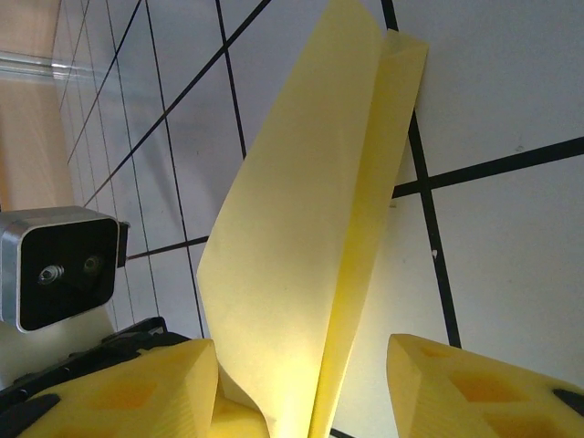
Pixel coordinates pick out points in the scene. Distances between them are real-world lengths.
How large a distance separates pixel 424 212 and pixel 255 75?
11.1 centimetres

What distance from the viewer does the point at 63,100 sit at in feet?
2.05

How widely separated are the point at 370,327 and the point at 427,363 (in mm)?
68

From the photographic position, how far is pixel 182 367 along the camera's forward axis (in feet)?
0.24

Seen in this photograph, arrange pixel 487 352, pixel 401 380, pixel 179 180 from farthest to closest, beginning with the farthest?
pixel 179 180
pixel 487 352
pixel 401 380

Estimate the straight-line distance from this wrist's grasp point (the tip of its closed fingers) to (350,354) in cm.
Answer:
6.3

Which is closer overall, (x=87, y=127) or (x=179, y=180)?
(x=179, y=180)

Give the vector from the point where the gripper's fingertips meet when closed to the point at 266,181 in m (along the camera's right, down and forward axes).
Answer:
(-0.010, -0.047, 0.019)

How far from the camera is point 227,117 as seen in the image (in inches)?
7.98

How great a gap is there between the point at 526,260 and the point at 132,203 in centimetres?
35.7

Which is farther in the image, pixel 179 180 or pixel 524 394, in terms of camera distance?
pixel 179 180

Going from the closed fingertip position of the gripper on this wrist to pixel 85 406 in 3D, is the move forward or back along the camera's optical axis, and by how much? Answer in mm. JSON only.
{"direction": "back", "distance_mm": 31}

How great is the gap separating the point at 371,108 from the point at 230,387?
4.26 inches

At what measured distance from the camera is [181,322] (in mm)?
301

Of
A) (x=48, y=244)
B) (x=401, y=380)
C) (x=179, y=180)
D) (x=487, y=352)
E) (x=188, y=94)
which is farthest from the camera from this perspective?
(x=179, y=180)

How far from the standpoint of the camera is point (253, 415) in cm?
12.7

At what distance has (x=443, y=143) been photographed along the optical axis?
0.355 ft

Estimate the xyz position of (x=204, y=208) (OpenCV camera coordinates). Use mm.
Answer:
(-58, -10, 240)

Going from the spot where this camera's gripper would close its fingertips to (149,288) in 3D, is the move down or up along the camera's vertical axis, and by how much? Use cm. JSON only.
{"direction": "down", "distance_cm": 3.2}

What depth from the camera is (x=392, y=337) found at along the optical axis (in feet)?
0.29

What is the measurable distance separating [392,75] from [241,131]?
0.324ft

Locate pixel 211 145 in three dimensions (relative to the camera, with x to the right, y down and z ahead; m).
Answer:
(-0.050, -0.048, 0.222)

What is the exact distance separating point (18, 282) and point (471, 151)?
0.16m

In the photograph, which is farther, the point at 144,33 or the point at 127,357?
the point at 144,33

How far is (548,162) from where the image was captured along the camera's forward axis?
0.288ft

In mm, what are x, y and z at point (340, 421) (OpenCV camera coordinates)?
(22, 88, 159)

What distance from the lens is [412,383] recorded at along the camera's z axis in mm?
74
